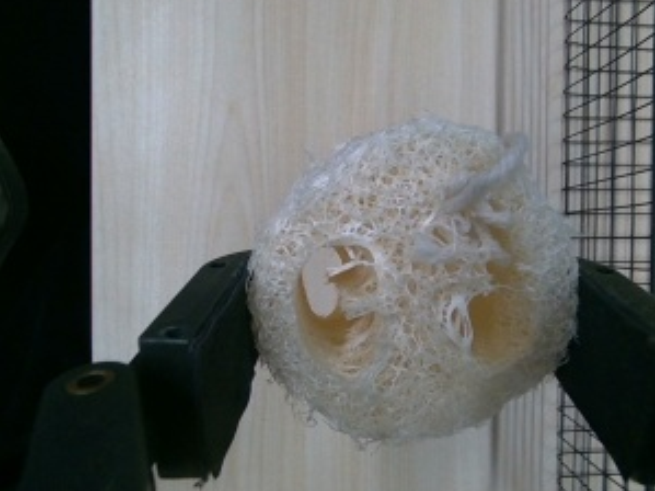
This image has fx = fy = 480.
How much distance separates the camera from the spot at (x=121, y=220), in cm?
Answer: 24.4
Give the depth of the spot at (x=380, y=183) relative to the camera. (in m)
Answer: 0.079
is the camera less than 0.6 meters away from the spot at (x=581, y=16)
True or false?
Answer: true
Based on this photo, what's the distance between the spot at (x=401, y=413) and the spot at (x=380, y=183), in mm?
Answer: 40
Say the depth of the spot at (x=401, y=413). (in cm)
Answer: 8.2
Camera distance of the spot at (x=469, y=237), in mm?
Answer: 80
